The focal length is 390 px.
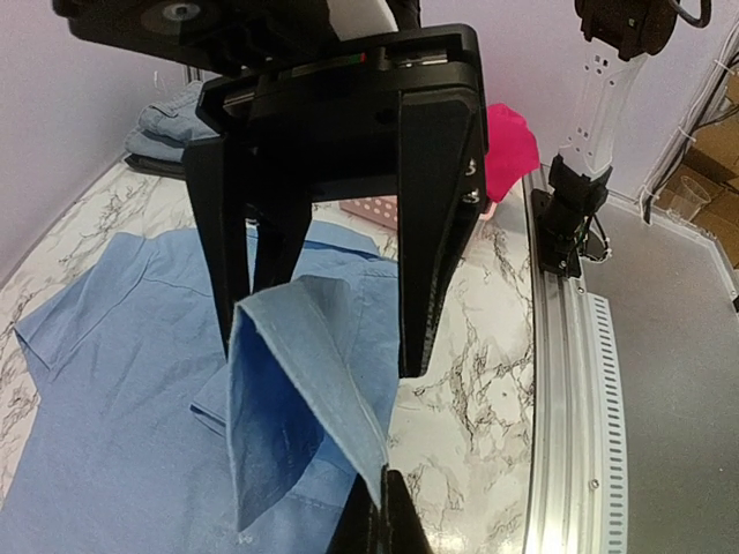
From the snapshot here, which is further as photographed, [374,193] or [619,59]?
[619,59]

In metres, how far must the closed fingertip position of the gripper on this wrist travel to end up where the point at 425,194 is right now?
0.077

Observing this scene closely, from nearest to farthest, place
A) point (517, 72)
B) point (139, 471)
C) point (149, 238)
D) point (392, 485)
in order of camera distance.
1. point (392, 485)
2. point (139, 471)
3. point (149, 238)
4. point (517, 72)

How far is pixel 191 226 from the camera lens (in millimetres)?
484

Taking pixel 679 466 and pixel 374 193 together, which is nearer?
pixel 374 193

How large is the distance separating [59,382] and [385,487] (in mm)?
417

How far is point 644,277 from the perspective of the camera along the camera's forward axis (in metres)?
0.552

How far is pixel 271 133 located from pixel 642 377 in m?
0.521

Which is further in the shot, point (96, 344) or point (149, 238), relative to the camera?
point (149, 238)

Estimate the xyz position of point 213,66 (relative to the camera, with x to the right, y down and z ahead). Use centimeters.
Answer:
(-4.2, -5.6, 8.3)

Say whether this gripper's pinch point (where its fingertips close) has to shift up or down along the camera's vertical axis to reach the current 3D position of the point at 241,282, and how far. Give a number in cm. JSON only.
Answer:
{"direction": "up", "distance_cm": 5.4}

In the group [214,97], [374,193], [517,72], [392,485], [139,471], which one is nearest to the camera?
[392,485]

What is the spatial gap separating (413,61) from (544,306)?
0.443 m

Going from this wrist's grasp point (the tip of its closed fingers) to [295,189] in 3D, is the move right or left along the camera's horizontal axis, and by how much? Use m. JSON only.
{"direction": "left", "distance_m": 0.035}

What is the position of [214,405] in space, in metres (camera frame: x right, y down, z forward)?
(-0.153, 0.113, 0.332)

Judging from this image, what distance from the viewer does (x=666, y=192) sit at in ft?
2.151

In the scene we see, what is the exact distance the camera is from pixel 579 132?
408 millimetres

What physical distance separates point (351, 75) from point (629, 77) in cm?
37.4

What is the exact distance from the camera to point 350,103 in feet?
0.332

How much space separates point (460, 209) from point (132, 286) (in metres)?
0.416

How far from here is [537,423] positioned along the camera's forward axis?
1.219ft

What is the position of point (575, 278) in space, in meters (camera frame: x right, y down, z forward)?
(0.290, -0.009, 0.519)

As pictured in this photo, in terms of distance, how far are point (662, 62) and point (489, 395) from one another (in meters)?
0.648

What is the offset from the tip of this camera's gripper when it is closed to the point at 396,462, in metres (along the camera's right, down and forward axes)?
(0.017, 0.109, 0.238)

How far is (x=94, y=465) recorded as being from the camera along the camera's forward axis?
273mm

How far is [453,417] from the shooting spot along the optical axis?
1.202ft

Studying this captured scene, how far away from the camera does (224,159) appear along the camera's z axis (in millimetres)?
113
